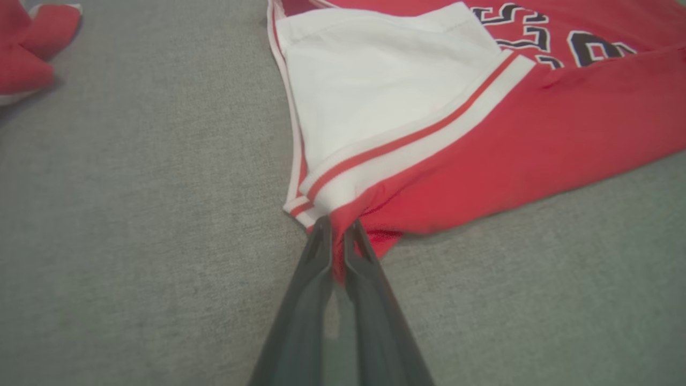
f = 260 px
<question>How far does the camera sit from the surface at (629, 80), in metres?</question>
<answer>0.168 metres</answer>
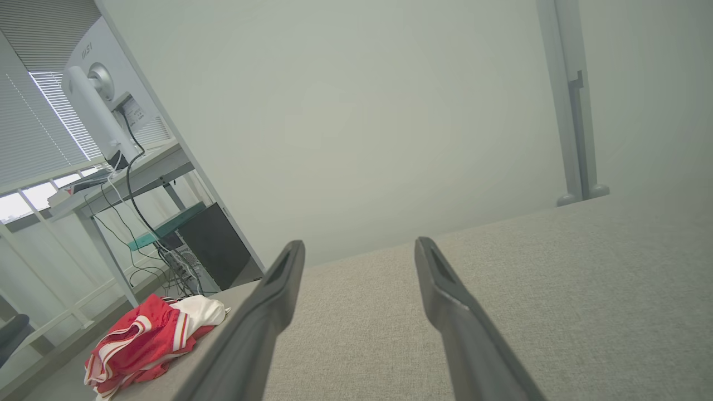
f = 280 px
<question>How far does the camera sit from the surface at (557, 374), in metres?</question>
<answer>0.199 metres</answer>
